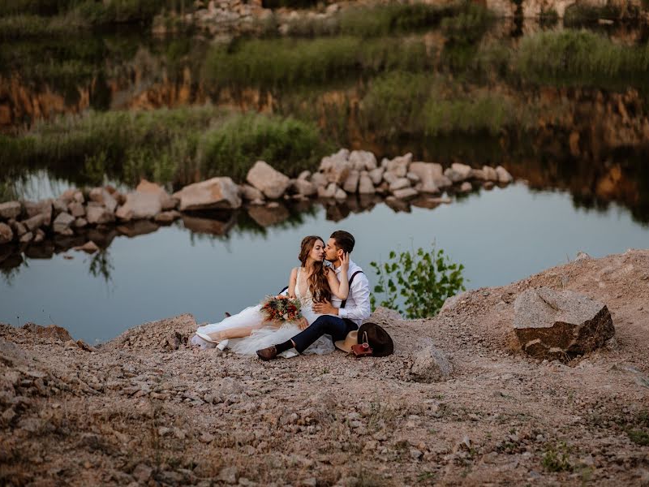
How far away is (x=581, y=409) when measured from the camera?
286 inches

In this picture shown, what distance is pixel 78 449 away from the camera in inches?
231

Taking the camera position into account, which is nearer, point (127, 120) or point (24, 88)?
point (127, 120)

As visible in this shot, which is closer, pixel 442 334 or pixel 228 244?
pixel 442 334

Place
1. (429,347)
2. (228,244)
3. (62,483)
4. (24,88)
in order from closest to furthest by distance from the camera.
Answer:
1. (62,483)
2. (429,347)
3. (228,244)
4. (24,88)

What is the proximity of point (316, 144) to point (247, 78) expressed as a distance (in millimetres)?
10737

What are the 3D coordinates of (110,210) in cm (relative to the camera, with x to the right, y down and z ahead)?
(-413, -63, 1741)

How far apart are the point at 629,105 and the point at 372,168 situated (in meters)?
10.0

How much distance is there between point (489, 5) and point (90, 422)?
139ft

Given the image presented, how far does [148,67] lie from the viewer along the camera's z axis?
33.6 meters

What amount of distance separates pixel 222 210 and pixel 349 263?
372 inches

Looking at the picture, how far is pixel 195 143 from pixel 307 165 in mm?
2653

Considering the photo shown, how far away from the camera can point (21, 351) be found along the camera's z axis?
752 cm

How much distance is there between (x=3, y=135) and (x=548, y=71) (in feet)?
60.4

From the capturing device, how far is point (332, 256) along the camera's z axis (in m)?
9.03

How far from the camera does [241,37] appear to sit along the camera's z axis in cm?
4215

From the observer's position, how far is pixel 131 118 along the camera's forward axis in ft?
74.2

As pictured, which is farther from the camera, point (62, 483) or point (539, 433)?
point (539, 433)

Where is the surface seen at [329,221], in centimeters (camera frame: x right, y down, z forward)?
(10, -44, 1753)

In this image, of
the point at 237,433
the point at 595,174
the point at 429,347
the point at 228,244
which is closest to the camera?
the point at 237,433

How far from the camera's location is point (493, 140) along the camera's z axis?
2320 cm

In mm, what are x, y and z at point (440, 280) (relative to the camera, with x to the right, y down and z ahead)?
(1611, 514, 12486)

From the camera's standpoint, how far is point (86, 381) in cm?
714
